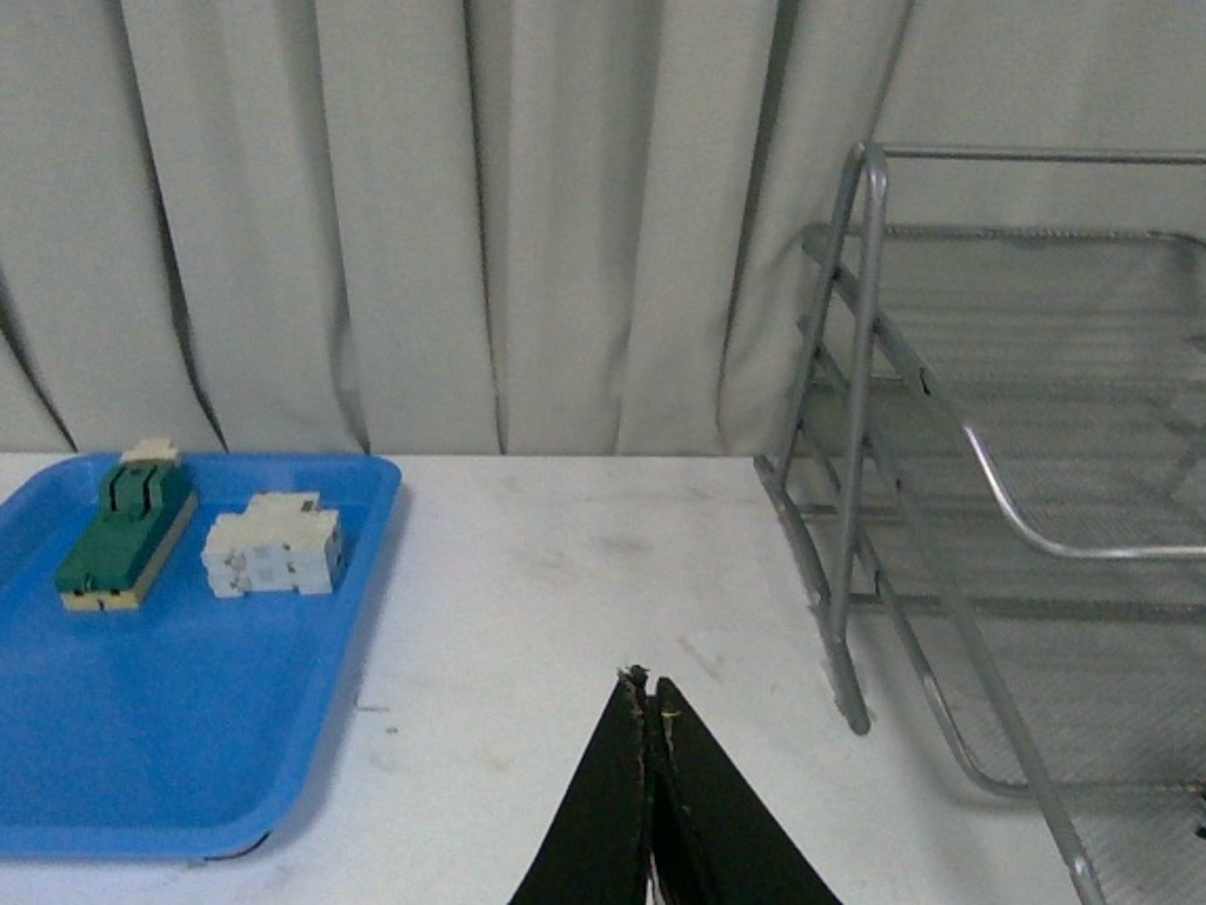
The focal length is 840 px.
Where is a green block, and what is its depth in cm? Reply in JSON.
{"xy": [123, 537], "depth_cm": 53.8}
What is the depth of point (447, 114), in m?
0.52
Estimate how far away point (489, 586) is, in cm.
55.3
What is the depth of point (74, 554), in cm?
52.6
